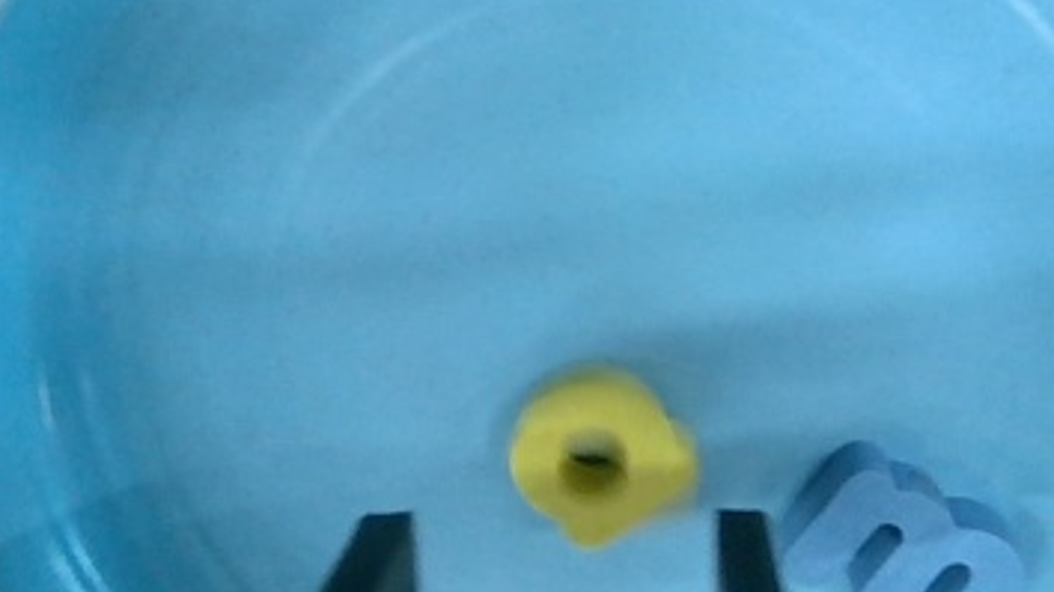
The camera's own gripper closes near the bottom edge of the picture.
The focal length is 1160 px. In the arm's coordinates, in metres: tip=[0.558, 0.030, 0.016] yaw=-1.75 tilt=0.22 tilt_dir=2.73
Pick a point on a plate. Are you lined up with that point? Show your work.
Plate: pixel (215, 96)
Going straight down, the gripper lands at: (571, 538)
Gap right in the picture ~ -0.047 m
Gap up in the picture ~ 0.068 m
Picture right, in the arm's axes = (cos(yaw), sin(yaw)) = (cos(-1.75), sin(-1.75)) = (-0.178, -0.984)
Picture up, in the arm's axes = (-sin(yaw), cos(yaw)) = (0.984, -0.178)
Move = gap right * picture right + gap up * picture up = -0.047 * (-0.178, -0.984) + 0.068 * (0.984, -0.178) = (0.075, 0.034) m
Target = tip + move = (0.558, 0.030) + (0.075, 0.034) = (0.633, 0.064) m
Length of the move = sqrt(0.075**2 + 0.034**2) = 0.082 m
Lined up (within 0.02 m)? 0.082 >= 0.02, so no
